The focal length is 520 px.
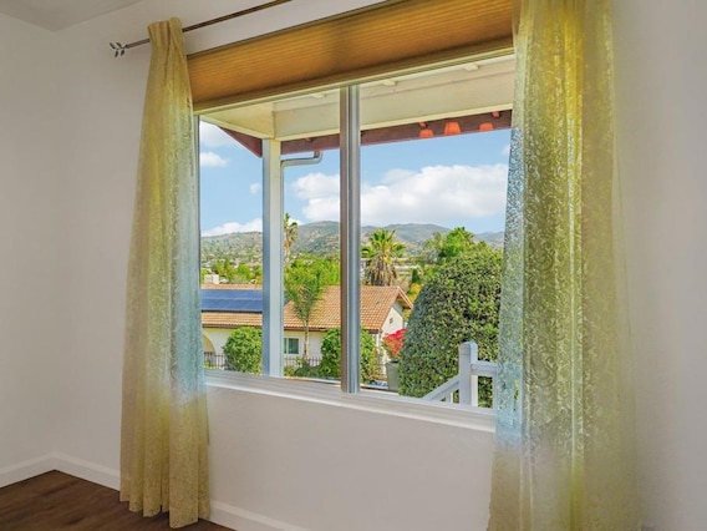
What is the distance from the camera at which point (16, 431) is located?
3.00 m

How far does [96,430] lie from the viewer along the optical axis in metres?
3.00

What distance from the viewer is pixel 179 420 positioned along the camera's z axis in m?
2.41

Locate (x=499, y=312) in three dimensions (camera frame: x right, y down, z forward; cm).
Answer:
(51, 16, 182)

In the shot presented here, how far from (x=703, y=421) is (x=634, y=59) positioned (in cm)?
113

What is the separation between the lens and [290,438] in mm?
2310

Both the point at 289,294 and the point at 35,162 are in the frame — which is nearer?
the point at 289,294

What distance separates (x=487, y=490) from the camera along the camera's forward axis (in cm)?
184

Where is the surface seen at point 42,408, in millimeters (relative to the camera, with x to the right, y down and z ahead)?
(-1880, 862, 3123)

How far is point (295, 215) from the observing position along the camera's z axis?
2.45 m

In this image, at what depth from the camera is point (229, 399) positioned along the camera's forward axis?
2506 millimetres

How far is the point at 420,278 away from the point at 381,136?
632mm

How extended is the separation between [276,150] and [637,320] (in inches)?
67.1

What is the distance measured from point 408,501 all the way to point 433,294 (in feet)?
2.64

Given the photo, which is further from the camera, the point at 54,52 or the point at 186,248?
the point at 54,52

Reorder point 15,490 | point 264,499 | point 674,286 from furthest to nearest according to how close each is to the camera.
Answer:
point 15,490
point 264,499
point 674,286

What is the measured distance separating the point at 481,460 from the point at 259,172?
5.37 feet

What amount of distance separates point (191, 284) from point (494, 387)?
1.45 meters

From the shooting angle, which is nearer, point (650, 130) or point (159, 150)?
point (650, 130)

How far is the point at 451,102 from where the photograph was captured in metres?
2.07

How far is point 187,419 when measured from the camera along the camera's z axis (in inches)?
95.2

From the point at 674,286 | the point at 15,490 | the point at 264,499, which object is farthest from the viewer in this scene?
the point at 15,490

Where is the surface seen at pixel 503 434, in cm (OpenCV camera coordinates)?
(49, 55, 171)
